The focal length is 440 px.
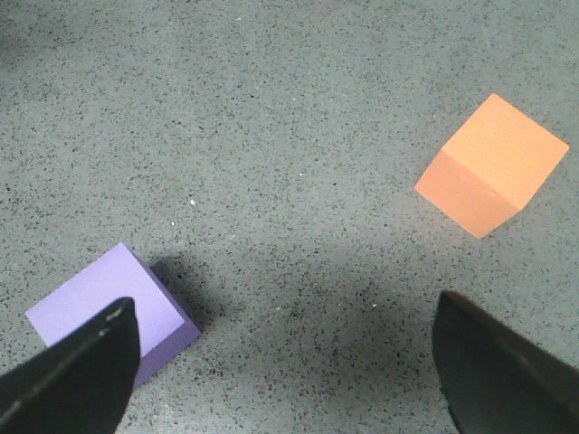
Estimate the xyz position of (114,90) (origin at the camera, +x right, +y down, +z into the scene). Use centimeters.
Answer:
(-13.9, -9.3, 36.1)

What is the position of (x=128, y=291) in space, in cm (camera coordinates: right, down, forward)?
(-8.6, 4.6, 24.4)

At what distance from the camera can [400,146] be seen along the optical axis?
1.155ft

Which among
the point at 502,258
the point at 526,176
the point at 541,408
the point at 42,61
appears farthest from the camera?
the point at 42,61

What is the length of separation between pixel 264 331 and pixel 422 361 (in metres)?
0.105

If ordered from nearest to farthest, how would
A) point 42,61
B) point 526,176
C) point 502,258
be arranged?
point 526,176
point 502,258
point 42,61

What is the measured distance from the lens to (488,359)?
0.296 feet

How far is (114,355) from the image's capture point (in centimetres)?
10.0

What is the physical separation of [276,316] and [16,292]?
0.571 feet

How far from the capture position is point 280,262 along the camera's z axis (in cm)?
31.4

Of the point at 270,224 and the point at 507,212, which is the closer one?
the point at 507,212

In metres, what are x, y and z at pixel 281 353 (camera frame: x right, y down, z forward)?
(-0.003, 0.096, 0.292)

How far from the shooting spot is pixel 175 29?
1.265 ft

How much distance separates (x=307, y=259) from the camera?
31.6 centimetres

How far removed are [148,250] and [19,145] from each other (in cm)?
13.3

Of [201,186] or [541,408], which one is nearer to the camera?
[541,408]

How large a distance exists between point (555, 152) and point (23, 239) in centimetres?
35.9

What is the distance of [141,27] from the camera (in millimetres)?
385

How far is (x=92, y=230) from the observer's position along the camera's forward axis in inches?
12.50

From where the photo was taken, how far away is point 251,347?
0.961ft

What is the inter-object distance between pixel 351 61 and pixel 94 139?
218mm

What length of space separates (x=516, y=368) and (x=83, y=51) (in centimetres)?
39.4

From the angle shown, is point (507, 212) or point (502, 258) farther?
point (502, 258)
